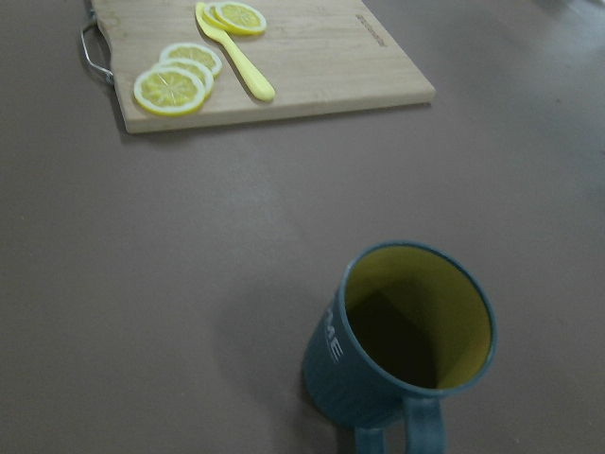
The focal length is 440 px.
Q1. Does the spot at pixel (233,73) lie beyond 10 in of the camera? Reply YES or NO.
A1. YES

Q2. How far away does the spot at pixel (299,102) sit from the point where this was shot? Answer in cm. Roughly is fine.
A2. 42

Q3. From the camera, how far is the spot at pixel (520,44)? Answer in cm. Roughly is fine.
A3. 64

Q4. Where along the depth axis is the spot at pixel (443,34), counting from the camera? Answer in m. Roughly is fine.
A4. 0.61

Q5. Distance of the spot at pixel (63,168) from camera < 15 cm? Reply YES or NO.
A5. NO

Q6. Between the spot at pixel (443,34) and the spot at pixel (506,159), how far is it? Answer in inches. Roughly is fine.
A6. 10

